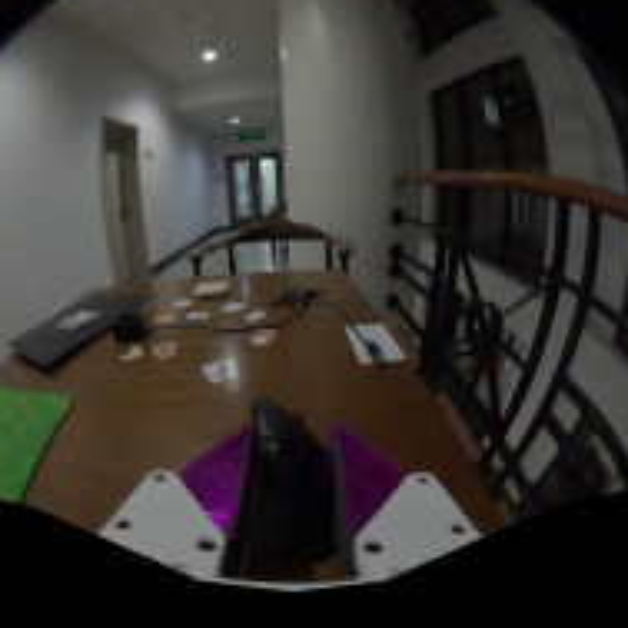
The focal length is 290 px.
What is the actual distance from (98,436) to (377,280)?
1487 mm

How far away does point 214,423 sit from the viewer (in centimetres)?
24.3

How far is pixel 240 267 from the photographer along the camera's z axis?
373.2 cm

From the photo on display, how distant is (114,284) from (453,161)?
5487 millimetres

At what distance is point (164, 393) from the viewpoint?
27.8 centimetres

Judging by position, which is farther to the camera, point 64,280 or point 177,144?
point 177,144

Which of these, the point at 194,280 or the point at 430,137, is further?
the point at 430,137

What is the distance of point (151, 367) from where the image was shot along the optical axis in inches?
12.73

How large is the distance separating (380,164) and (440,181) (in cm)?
49.9

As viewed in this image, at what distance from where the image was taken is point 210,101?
3379 millimetres

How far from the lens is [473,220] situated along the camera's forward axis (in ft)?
14.167

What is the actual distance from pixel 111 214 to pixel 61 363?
3.289m

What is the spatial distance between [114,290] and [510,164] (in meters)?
4.787

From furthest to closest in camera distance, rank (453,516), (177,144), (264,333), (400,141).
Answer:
(177,144) > (400,141) > (264,333) > (453,516)

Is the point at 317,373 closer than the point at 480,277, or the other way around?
the point at 317,373

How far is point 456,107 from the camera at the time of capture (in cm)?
359.8

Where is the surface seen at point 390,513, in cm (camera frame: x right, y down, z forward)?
(2.5, 6.1, 7.3)

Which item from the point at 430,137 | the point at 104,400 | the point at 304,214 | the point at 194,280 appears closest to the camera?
the point at 104,400

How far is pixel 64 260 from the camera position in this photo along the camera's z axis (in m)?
1.682

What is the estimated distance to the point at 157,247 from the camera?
3.606 metres

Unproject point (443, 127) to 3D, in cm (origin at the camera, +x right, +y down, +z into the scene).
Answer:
(245.2, -344.4, 411.5)

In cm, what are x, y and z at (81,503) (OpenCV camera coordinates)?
(-18.3, 15.0, 13.1)

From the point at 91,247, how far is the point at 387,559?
9.746 ft
